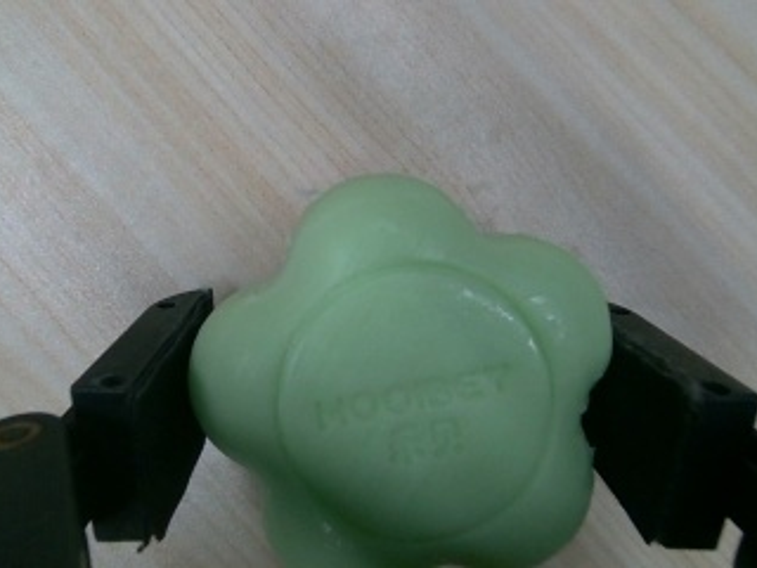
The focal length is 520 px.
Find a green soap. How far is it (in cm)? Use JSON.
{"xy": [398, 370], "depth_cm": 6.2}
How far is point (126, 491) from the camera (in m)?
0.066
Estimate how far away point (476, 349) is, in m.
0.062
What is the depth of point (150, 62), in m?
0.104
